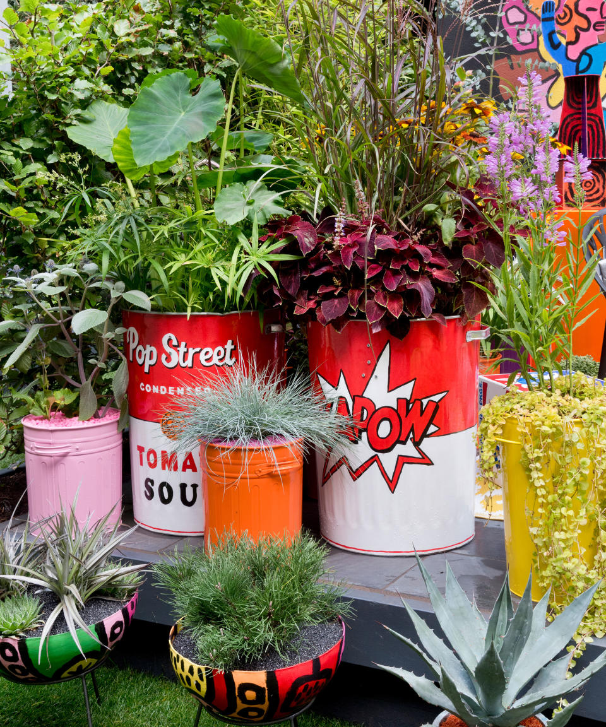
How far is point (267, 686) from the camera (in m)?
1.66
